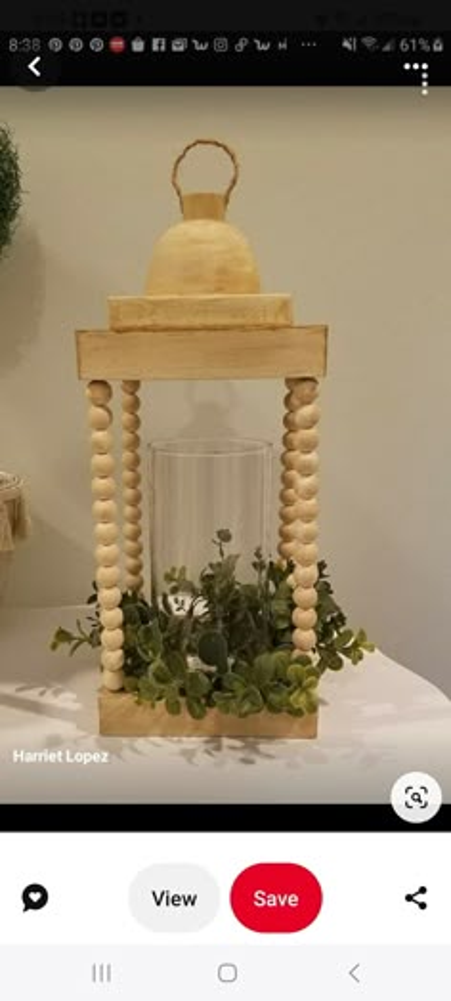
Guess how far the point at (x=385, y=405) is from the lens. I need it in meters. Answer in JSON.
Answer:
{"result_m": 1.232}
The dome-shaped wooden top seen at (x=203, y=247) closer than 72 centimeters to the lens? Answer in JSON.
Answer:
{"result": false}
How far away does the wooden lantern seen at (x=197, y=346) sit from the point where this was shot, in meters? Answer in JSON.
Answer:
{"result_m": 0.888}
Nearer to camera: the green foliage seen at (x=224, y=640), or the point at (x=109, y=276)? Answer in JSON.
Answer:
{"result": "green foliage seen at (x=224, y=640)"}
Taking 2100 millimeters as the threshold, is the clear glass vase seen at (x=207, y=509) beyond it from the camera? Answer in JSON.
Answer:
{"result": false}
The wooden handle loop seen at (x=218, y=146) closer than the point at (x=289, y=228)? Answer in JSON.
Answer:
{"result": true}
